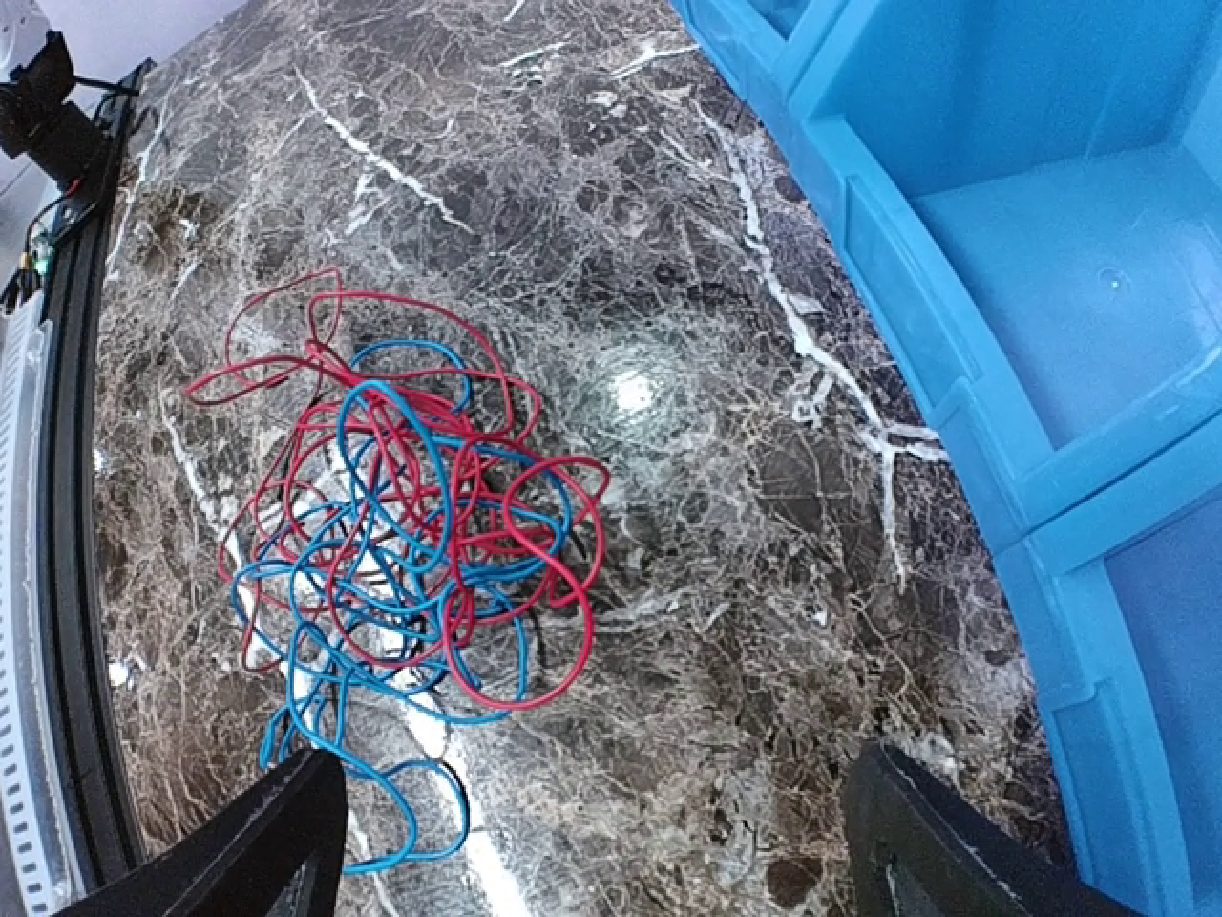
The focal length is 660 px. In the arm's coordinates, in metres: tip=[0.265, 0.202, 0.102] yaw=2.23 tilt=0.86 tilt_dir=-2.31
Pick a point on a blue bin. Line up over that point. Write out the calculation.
Blue bin: at (1007, 161)
Going straight down, the gripper lands at: (660, 759)
Error right in the image ≈ 0.157 m
Error up in the image ≈ 0.204 m
Image right, in the arm's axes = (cos(yaw), sin(yaw)) = (cos(2.23), sin(2.23)) = (-0.612, 0.790)
Image up, in the arm's axes = (-sin(yaw), cos(yaw)) = (-0.790, -0.612)
Move = error right × image right + error up × image up = 0.157 × (-0.612, 0.790) + 0.204 × (-0.790, -0.612) = (-0.257, -0.001) m
Goal = tip + move = (0.265, 0.202) + (-0.257, -0.001) = (0.008, 0.201) m
Length of the move = √((-0.257)² + (-0.001)²) = 0.257 m
Lined up to begin with (within 0.02 m)? 0.257 ≥ 0.02, so no
